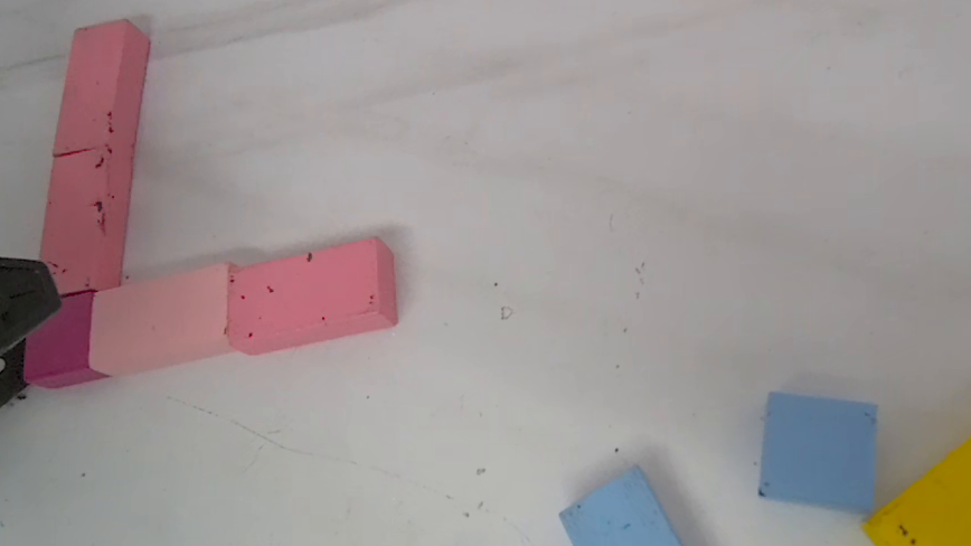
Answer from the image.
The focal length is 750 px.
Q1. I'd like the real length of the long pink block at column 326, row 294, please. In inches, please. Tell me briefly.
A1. Estimated 2.5 inches.

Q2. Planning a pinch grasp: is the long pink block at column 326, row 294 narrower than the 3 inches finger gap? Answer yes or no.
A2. Yes.

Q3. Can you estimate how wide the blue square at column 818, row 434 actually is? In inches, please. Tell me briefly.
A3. Something like 1.2 inches.

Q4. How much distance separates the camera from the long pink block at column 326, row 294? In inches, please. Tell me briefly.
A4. Looks like 10.6 inches.

